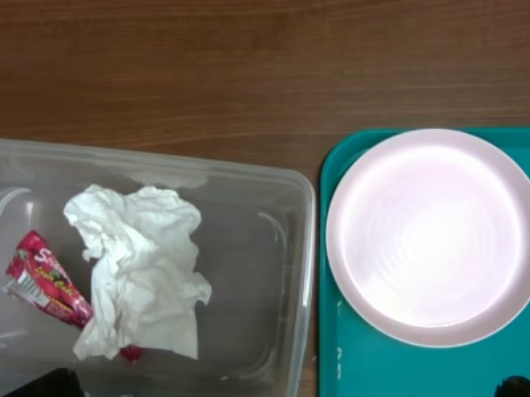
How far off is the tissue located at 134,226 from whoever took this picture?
34.8 cm

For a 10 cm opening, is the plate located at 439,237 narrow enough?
Nope

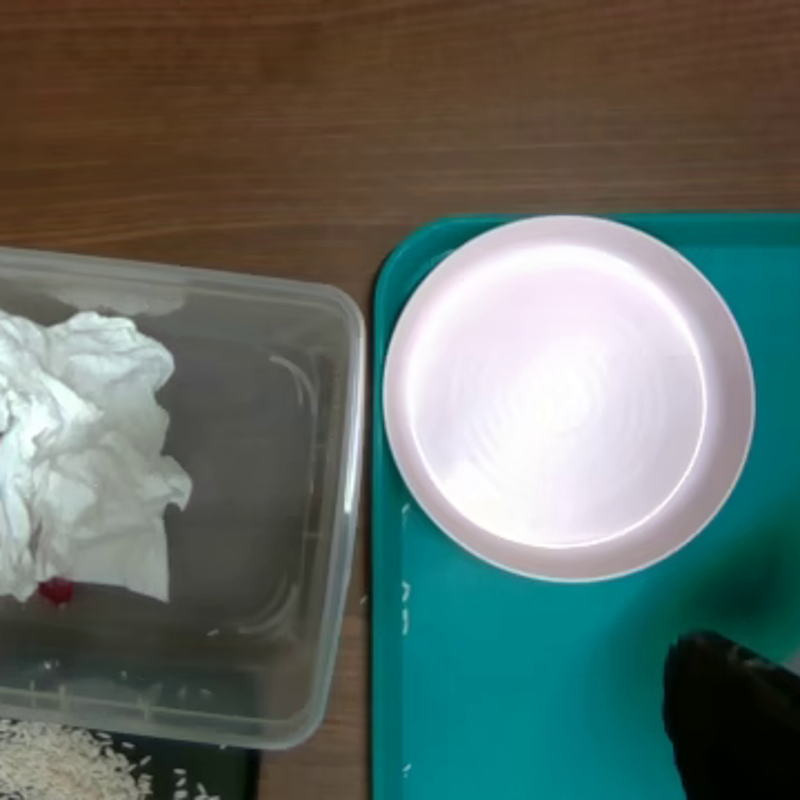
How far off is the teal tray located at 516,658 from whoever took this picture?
37.3 cm

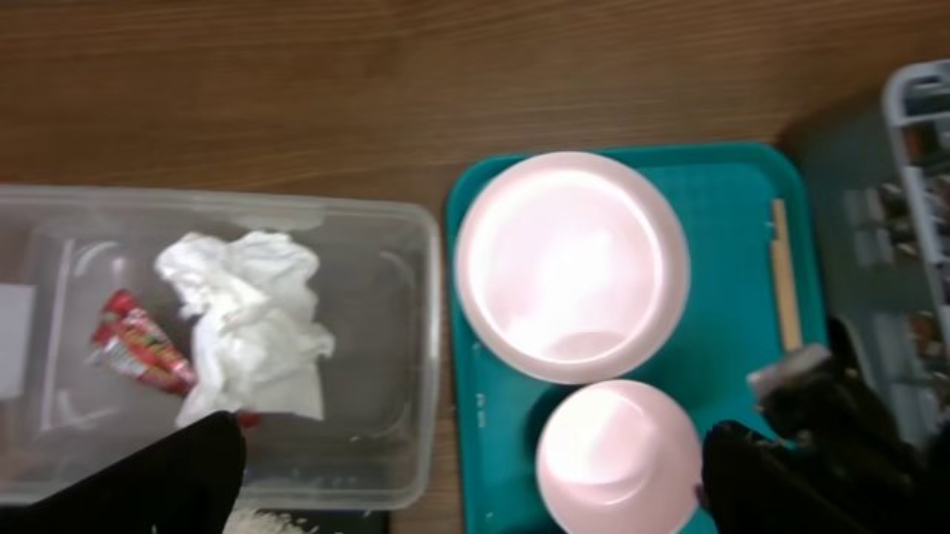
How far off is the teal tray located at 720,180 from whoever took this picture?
42.0 cm

